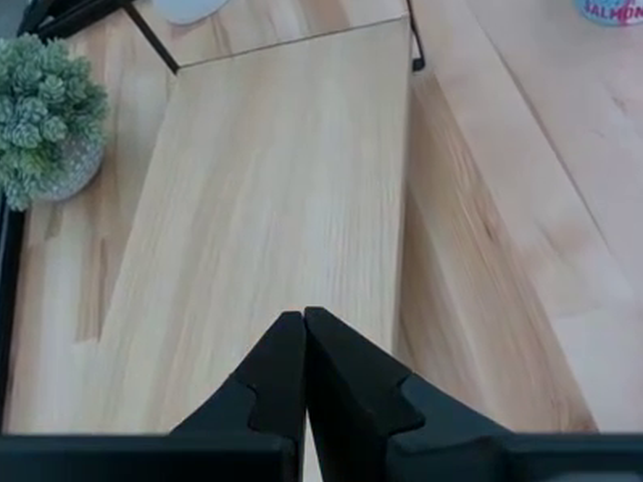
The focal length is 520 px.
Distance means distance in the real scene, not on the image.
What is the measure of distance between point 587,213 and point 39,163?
0.381 m

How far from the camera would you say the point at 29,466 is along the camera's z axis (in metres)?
0.033

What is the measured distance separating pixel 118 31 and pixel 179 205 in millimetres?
329

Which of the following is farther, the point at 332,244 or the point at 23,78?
the point at 23,78

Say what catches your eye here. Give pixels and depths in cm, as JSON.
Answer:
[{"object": "board", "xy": [279, 187], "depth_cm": 34.2}]

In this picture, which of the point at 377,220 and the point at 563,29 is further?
the point at 563,29

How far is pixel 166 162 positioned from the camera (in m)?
0.386

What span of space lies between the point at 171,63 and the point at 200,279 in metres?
0.202

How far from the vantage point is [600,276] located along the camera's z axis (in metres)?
0.303

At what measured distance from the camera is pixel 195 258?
1.105 feet

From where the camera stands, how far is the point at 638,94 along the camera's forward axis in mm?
344

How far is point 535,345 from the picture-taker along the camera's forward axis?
29.7 cm

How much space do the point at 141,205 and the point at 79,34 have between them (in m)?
0.355

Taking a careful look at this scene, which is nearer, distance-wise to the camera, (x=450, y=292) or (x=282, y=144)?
(x=450, y=292)

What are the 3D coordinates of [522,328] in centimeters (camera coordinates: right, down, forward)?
(10.9, 4.8, 30.3)

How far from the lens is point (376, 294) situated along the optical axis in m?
0.288

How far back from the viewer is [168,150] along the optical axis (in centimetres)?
39.1

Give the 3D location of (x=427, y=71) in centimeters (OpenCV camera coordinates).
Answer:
(7.7, -12.6, 40.2)
